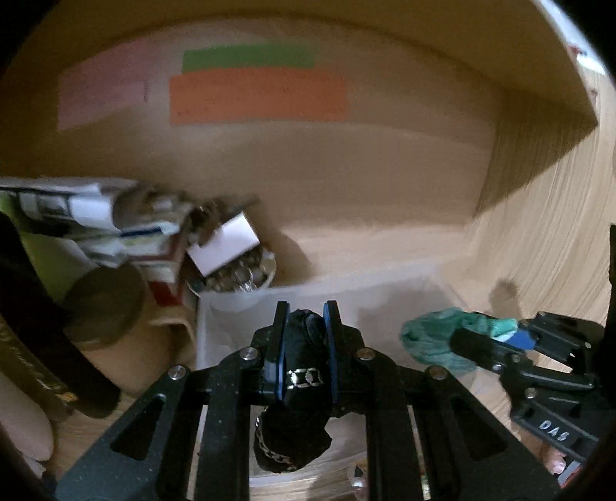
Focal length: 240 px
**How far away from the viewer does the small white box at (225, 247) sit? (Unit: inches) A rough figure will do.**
9 in

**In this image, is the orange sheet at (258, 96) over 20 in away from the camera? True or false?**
False

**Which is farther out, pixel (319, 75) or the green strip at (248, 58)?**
Pixel (319, 75)

